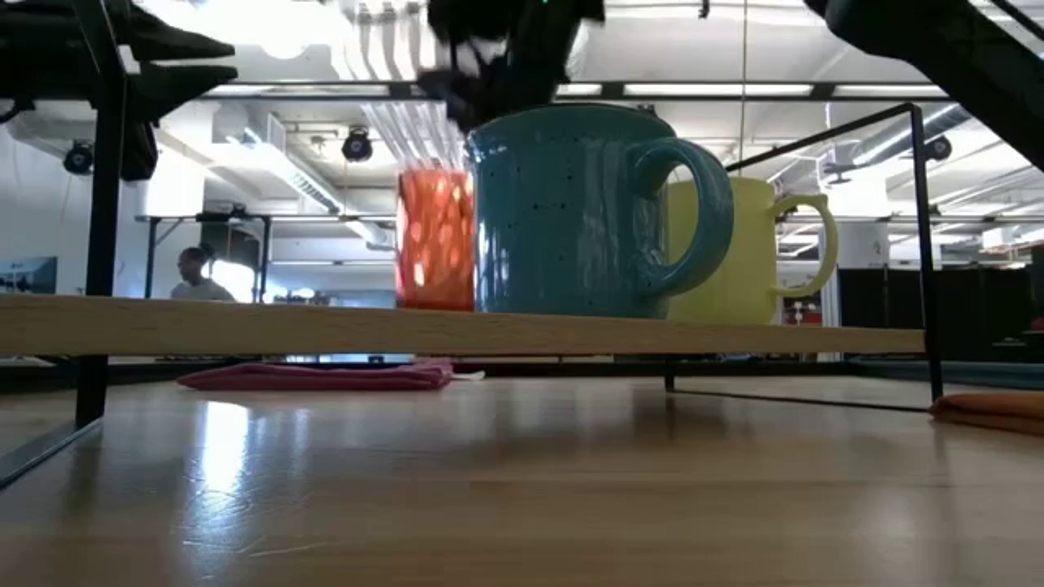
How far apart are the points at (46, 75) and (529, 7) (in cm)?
36.1
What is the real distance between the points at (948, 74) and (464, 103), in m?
0.371
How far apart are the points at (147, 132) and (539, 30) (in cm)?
36.6
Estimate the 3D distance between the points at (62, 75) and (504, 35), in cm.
33.9
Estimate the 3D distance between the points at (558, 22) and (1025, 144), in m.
0.369
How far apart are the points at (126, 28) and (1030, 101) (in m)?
0.635
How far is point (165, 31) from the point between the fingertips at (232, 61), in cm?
4.8
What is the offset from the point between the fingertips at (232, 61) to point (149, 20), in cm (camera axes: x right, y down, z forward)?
-4.1, -1.3, -4.1
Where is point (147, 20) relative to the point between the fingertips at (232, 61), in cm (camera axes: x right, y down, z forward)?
-4.2, -1.3, -4.1
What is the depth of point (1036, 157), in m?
0.397
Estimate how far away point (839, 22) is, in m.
0.443
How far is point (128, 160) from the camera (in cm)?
44.2
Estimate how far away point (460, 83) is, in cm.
39.6
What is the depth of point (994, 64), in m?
0.382
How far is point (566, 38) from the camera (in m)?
0.461
